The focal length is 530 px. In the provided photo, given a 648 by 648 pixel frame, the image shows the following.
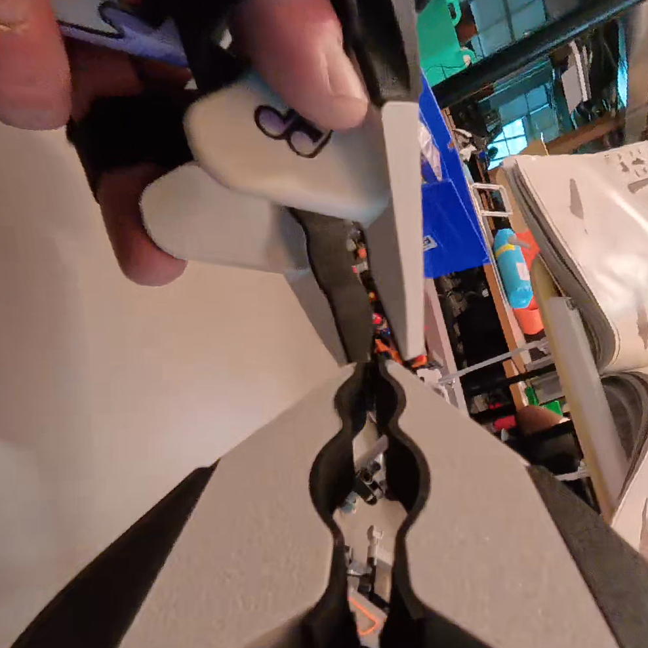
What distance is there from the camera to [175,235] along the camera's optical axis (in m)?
0.157

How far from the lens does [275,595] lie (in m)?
0.067

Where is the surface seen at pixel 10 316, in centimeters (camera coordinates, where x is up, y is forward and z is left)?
(0.0, 18.0, 9.7)

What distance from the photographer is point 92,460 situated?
0.593 ft

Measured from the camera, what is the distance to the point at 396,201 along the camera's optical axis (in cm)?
14.1

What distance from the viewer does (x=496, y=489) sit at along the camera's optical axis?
0.084 meters

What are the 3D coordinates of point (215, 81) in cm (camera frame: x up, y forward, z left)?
(5.3, 13.5, 2.3)

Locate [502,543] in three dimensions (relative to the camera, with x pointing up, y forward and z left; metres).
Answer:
(-0.033, 0.073, -0.027)

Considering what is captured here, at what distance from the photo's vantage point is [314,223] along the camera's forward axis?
17.6cm

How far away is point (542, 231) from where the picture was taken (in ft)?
1.744

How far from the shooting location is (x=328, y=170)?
142 millimetres

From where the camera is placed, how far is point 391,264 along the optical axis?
0.476 ft
